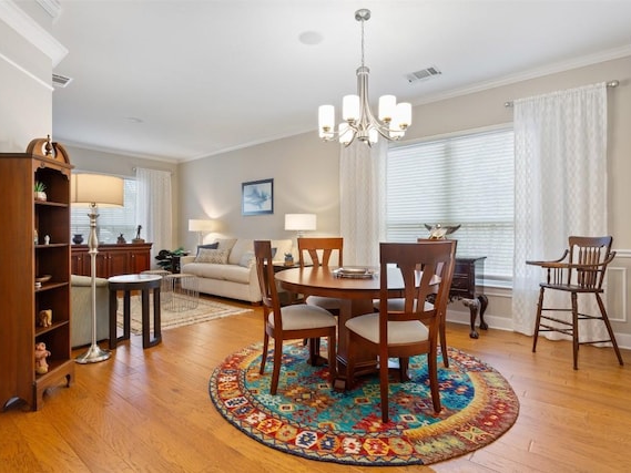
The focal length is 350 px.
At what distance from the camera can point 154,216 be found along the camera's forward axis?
6992 mm

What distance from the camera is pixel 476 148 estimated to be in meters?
3.97

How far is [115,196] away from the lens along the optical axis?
2742 mm

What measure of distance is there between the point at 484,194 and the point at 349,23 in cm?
234

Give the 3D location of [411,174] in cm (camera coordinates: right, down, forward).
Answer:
(120, -77, 442)

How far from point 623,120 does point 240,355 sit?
390 cm

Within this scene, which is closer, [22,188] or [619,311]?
[22,188]

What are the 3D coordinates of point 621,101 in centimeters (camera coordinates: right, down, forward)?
(270, -119, 318)

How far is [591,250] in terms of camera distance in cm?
315

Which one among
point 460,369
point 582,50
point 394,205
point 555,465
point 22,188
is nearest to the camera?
point 555,465

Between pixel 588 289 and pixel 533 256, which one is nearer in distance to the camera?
pixel 588 289

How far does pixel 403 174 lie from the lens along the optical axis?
449 centimetres

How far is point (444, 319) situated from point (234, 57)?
9.28 feet

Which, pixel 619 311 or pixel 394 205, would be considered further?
pixel 394 205

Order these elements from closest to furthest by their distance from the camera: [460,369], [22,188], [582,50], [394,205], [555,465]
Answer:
[555,465] → [22,188] → [460,369] → [582,50] → [394,205]

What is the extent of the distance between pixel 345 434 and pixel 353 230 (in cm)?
318

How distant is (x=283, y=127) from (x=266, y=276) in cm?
360

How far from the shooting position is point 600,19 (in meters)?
2.71

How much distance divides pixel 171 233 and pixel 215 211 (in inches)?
46.4

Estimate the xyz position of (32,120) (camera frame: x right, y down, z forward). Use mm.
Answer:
(-1916, -789, 2367)

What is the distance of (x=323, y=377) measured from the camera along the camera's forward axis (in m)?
2.49

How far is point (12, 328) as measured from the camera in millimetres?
2007

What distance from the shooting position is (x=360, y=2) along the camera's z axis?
8.06ft
